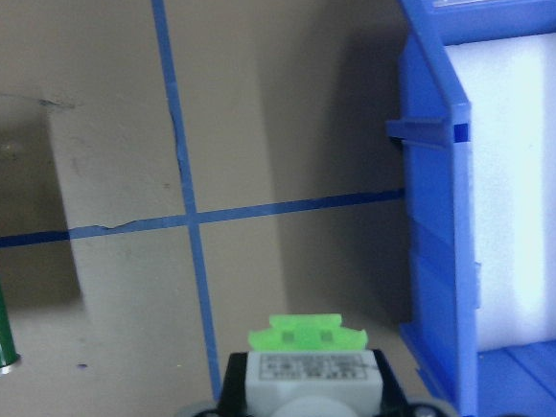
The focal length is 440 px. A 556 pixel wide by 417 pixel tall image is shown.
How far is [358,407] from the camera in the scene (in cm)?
13.0

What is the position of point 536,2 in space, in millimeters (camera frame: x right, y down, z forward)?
(188, -150, 323)

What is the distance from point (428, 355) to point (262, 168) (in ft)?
0.698

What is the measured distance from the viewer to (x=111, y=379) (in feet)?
1.396

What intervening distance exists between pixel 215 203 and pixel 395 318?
20.3cm

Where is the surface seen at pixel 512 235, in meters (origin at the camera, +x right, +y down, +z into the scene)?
(0.213, 0.024, 0.405)

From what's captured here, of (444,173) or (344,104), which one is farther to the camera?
(344,104)

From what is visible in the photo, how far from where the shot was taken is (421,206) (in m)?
0.364

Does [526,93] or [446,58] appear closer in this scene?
[446,58]

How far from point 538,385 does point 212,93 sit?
14.88 inches

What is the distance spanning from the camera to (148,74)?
36.8cm

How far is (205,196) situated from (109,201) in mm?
84

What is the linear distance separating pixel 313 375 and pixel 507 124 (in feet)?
1.106

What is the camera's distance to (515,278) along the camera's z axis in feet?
1.357

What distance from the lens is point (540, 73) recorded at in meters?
0.377

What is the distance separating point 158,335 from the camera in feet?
1.371

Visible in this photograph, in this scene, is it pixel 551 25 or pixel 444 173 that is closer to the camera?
pixel 444 173

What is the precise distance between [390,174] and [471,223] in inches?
5.03

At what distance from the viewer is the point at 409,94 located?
1.209 ft

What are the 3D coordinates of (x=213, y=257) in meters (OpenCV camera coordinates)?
(-0.059, 0.045, 0.404)

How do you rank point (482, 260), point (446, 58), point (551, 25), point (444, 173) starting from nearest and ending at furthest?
point (446, 58)
point (444, 173)
point (551, 25)
point (482, 260)

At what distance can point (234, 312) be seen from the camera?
0.416 m

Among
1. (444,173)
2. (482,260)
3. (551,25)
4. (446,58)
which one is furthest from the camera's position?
(482,260)
